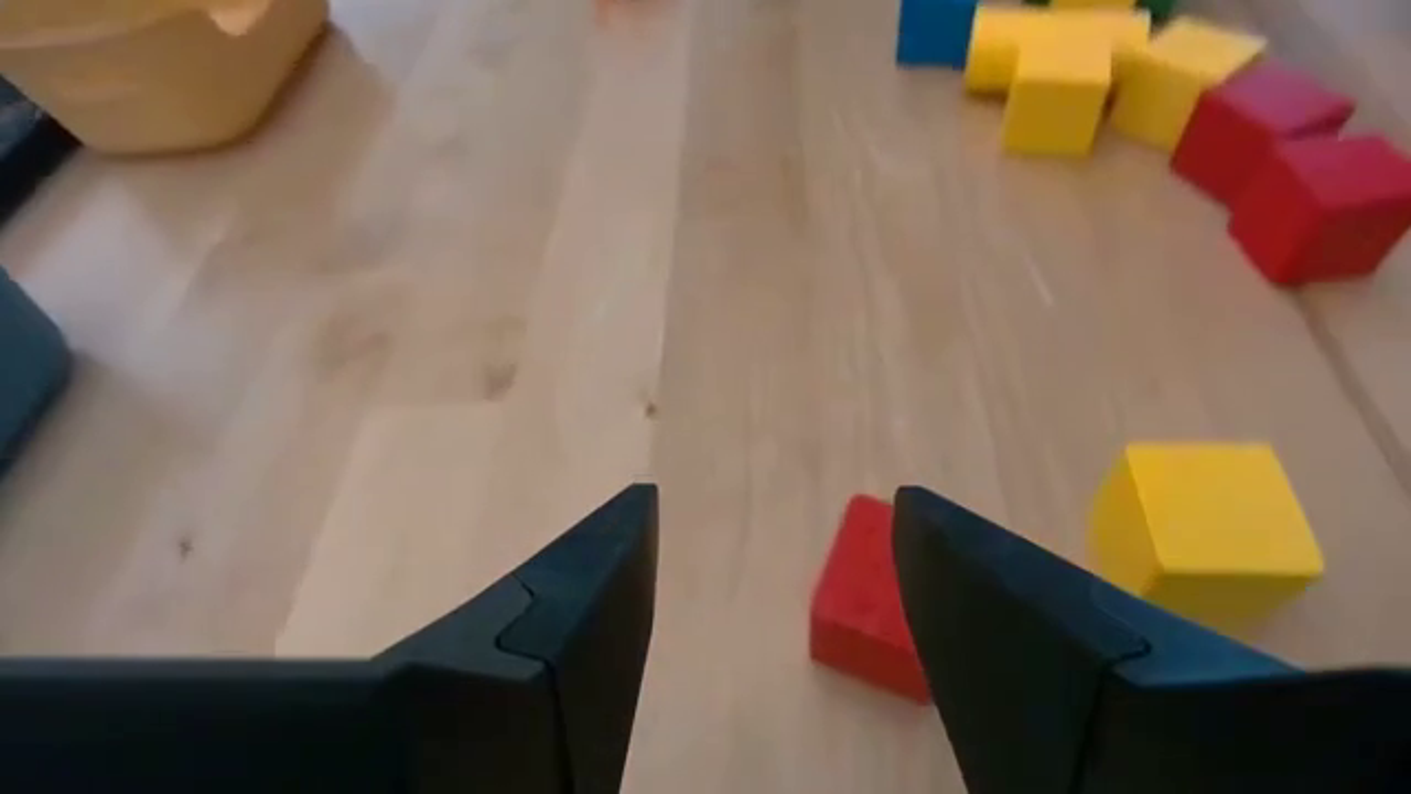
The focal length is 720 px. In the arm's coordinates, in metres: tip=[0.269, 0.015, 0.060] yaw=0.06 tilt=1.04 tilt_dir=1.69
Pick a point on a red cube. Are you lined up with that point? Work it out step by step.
Red cube: at (865, 596)
Going straight down, the gripper lands at: (787, 673)
Offset right in the image ≈ 0.017 m
Offset up in the image ≈ 0.006 m
Image right, in the arm's axes = (cos(yaw), sin(yaw)) = (cos(0.06), sin(0.06)) = (0.998, 0.060)
Image up, in the arm's axes = (-sin(yaw), cos(yaw)) = (-0.060, 0.998)
Move = offset right × image right + offset up × image up = 0.017 × (0.998, 0.060) + 0.006 × (-0.060, 0.998) = (0.017, 0.007) m
New position = tip + move = (0.269, 0.015) + (0.017, 0.007) = (0.286, 0.022) m
Length of the move = √(0.017² + 0.007²) = 0.018 m
Lined up (within 0.02 m)? 0.018 < 0.02, so yes
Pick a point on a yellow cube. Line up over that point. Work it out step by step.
Yellow cube: at (1207, 526)
Going straight down, the gripper lands at: (787, 673)
Offset right in the image ≈ 0.085 m
Offset up in the image ≈ 0.015 m
Image right, in the arm's axes = (cos(yaw), sin(yaw)) = (cos(0.06), sin(0.06)) = (0.998, 0.060)
Image up, in the arm's axes = (-sin(yaw), cos(yaw)) = (-0.060, 0.998)
Move = offset right × image right + offset up × image up = 0.085 × (0.998, 0.060) + 0.015 × (-0.060, 0.998) = (0.084, 0.020) m
New position = tip + move = (0.269, 0.015) + (0.084, 0.020) = (0.353, 0.035) m
Length of the move = √(0.084² + 0.020²) = 0.086 m
Lined up to begin with (within 0.02 m)? 0.086 ≥ 0.02, so no
